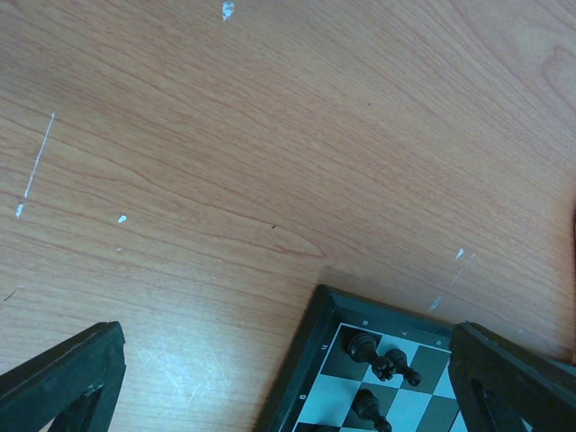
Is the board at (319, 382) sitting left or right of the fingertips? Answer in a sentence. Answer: In the photo, the board at (319, 382) is found to the right of the gripper.
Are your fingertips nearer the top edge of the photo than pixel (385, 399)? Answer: Yes.
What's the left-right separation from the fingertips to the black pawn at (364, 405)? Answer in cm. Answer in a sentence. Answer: Seen from the wrist camera, the black pawn at (364, 405) is offset from the fingertips by 4.8 cm right.
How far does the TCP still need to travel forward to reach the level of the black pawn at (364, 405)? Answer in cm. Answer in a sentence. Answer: The forward offset of the black pawn at (364, 405) from the gripper's fingertips along the gripper's axis is 7.4 cm.
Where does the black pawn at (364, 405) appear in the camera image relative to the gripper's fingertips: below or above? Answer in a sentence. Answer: In the camera image, the black pawn at (364, 405) is below the gripper's fingertips.
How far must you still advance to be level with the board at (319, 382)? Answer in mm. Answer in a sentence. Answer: The along-axis distance from the fingertips to the board at (319, 382) works out to 71 mm.
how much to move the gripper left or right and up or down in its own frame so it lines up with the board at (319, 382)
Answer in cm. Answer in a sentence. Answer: In the end effector's frame, pointing the fingers straight at the board at (319, 382) calls for a shift of 1.9 cm right and 10.0 cm down.
